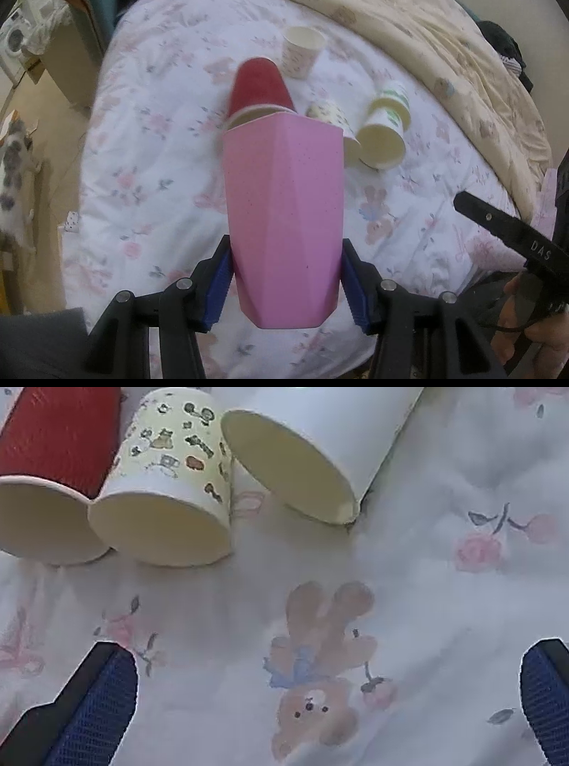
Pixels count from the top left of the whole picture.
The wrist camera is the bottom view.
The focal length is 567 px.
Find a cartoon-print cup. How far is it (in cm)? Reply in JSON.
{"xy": [166, 475], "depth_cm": 24.1}
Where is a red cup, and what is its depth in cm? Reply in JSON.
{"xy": [48, 456], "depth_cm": 26.5}
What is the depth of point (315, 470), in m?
0.225
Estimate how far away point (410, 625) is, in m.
0.227
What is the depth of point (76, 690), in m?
0.094
